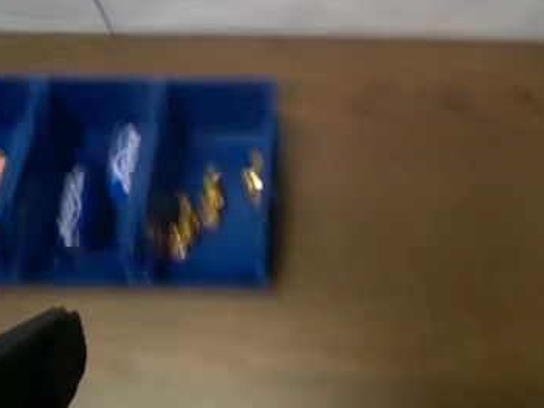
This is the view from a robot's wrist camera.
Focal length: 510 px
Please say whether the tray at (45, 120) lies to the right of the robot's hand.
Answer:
No
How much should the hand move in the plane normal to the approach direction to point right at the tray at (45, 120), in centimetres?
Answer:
You'd move 23.4 centimeters to the left and 9.4 centimeters down.
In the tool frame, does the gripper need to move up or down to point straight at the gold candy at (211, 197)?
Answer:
It's down.
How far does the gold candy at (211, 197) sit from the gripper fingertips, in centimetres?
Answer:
It measures 36.8 centimeters.
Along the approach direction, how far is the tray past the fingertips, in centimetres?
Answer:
Still 30.1 centimeters.
